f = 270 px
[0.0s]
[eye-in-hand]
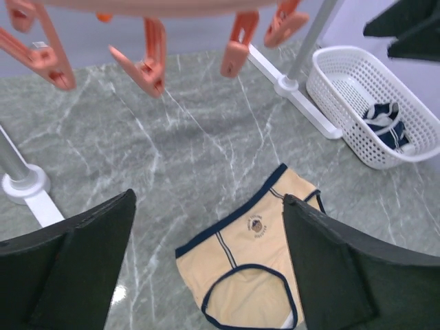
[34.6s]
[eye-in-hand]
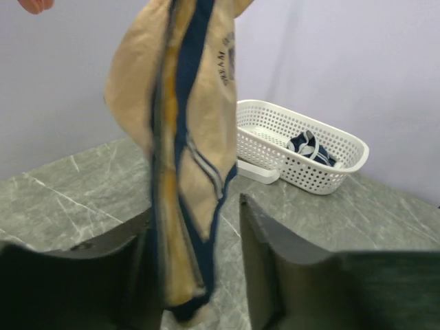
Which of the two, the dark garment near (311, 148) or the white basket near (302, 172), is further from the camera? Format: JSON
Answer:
{"estimate": "dark garment"}
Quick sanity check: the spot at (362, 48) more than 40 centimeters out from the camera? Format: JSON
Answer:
{"estimate": true}
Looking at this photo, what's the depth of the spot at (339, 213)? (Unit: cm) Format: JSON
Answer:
{"estimate_cm": 55.4}
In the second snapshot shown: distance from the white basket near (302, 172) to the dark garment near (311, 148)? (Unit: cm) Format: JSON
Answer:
{"estimate_cm": 13.4}
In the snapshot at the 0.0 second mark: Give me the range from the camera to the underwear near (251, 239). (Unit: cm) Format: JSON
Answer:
{"estimate_cm": 46.5}
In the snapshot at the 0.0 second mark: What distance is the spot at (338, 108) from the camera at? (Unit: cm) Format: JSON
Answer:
{"estimate_cm": 62.2}
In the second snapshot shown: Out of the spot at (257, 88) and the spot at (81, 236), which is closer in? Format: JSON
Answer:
{"estimate": "spot at (81, 236)"}
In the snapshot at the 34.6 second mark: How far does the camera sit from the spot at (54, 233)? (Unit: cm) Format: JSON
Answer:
{"estimate_cm": 39.6}
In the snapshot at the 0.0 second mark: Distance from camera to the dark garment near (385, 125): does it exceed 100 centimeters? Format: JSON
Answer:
{"estimate": false}
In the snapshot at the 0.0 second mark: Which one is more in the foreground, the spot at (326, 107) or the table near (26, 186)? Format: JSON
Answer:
{"estimate": "table near (26, 186)"}
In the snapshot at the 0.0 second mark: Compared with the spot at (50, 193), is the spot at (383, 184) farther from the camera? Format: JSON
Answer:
{"estimate": true}
